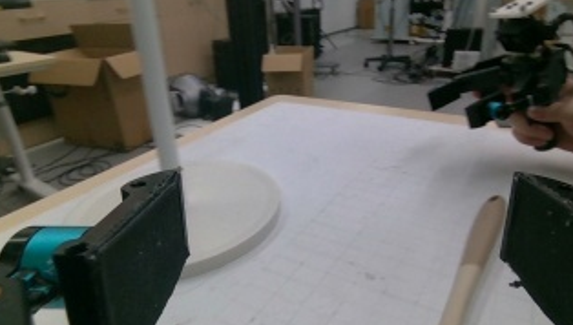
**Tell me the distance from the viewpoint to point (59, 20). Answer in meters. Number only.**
2.359

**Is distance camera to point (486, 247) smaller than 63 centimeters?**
Yes

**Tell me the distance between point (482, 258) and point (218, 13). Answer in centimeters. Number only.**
340.1

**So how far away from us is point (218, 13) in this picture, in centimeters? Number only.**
335.8

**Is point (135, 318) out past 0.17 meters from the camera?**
No

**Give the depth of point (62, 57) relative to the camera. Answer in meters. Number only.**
2.162

